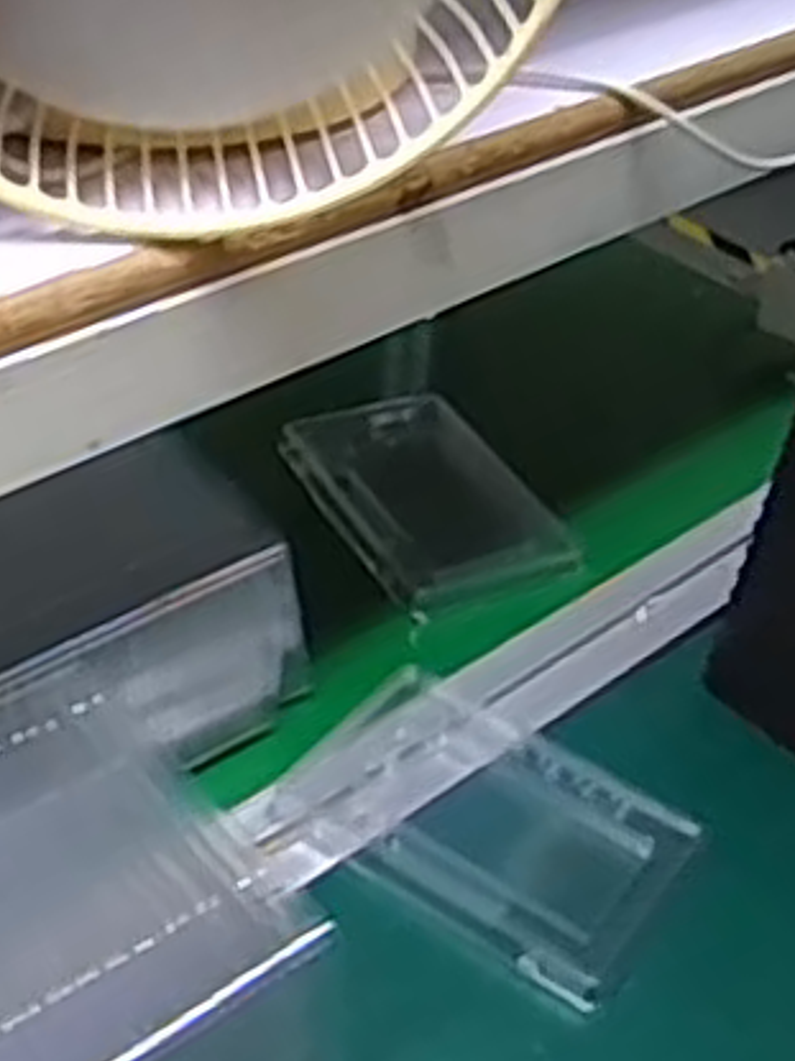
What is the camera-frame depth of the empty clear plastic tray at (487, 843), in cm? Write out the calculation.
Opposite edges: (317, 745), (641, 937)
Real size across the view: about 13.3 cm
Size in the image = sqrt((641 - 317)^2 + (937 - 745)^2) = 377 px
Focal length: about 1620 px
Depth = focal length * real size / size in the image = 1620 * 13.3 / 377 = 57.2 cm
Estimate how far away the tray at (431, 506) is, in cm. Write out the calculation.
Opposite edges: (280, 435), (581, 563)
Real size across the view: about 14.5 cm
Size in the image = sqrt((581 - 280)^2 + (563 - 435)^2) = 327 px
Depth = focal length * real size / size in the image = 1620 * 14.5 / 327 = 71.8 cm
